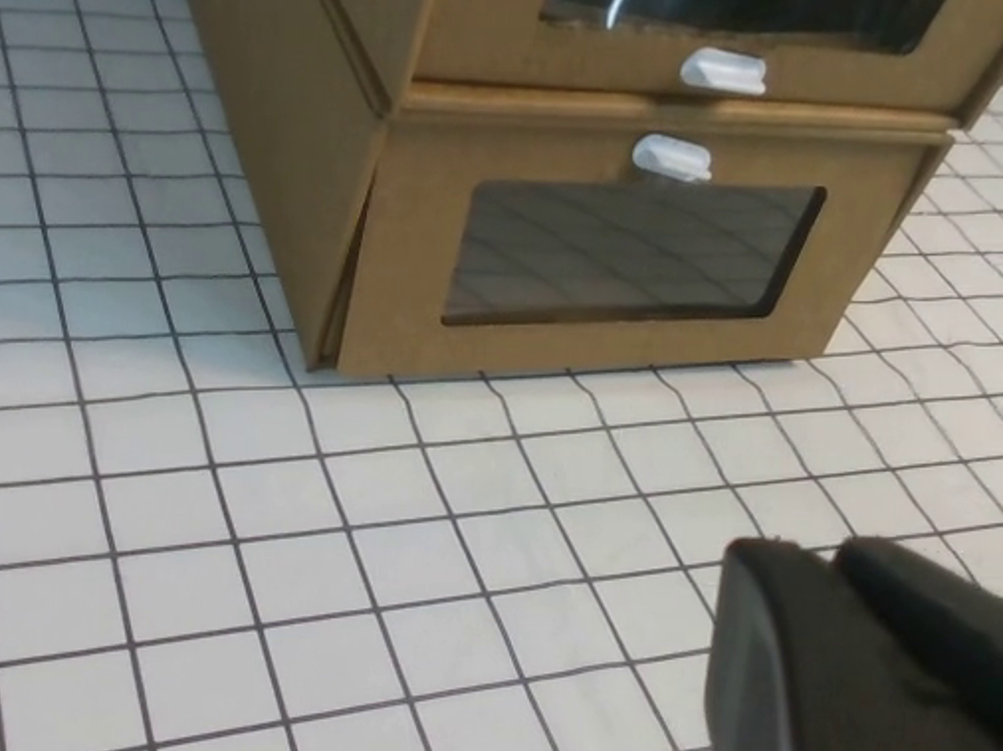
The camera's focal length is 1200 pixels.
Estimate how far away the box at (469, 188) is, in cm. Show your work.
Actual size ≈ 34.0 cm
Opposite edges: (226, 107), (841, 312)
Apparent size = sqrt((841 - 226)^2 + (312 - 107)^2) = 648 px
Distance = focal length * actual size / apparent size = 1200 * 34.0 / 648 = 63.0 cm
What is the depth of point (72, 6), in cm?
72.0
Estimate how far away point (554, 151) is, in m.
0.489
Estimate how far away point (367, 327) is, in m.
0.529
